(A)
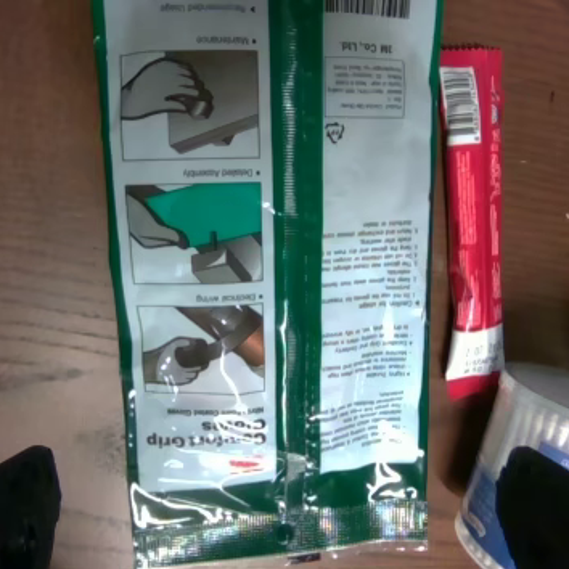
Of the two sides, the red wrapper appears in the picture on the right.
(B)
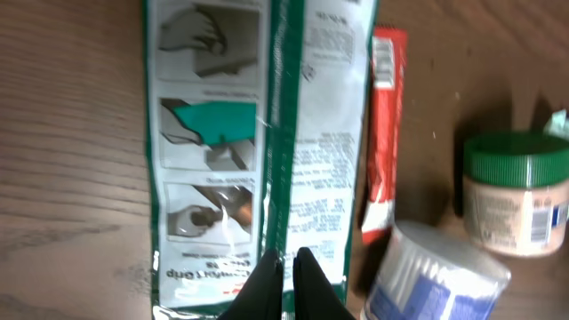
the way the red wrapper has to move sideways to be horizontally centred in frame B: left.
